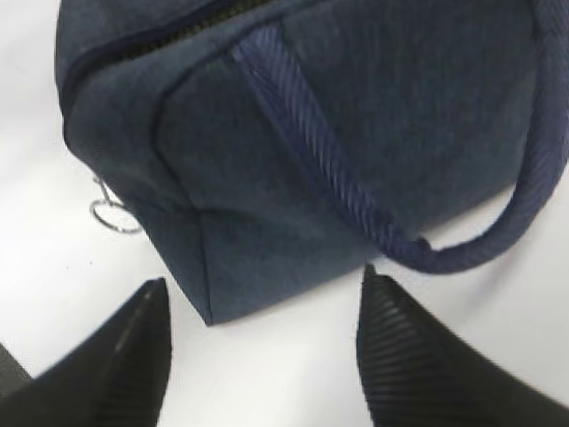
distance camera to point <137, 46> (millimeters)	170
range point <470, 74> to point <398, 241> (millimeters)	78
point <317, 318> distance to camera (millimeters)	292
